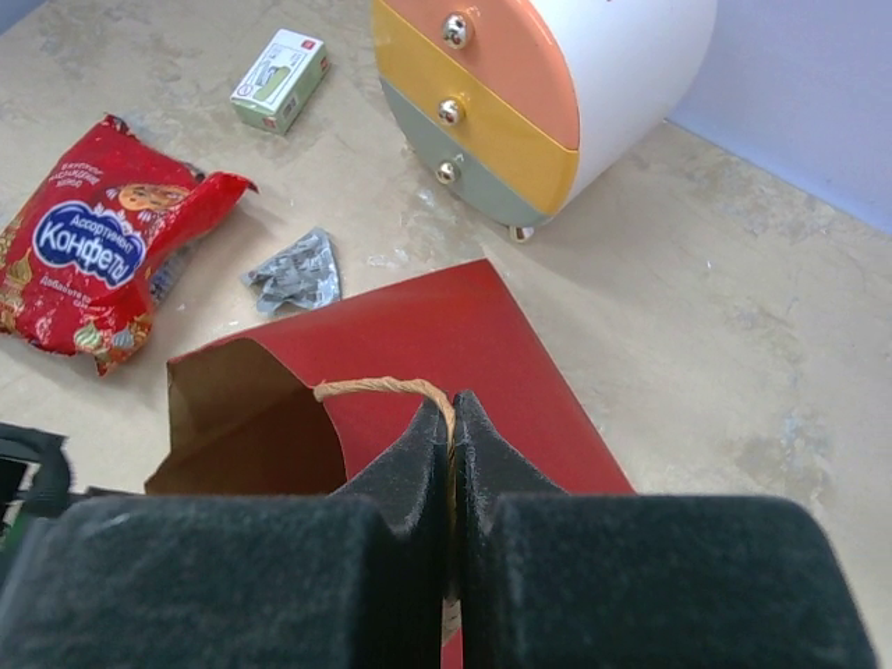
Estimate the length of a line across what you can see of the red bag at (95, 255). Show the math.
Real span ≈ 21.3 cm
Endpoints: (32, 343), (168, 156)
Span in pixels = √((168 − 32)² + (343 − 156)²) = 231 px
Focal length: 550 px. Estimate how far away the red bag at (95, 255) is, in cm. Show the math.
Distance = focal length × real span ÷ span in pixels = 550 × 21.3 ÷ 231 = 50.7 cm
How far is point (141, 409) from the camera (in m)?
0.485
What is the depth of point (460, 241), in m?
0.553
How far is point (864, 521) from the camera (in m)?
0.473
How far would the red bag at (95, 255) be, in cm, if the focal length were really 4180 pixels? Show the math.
Distance = focal length × real span ÷ span in pixels = 4180 × 21.3 ÷ 231 = 385.4 cm
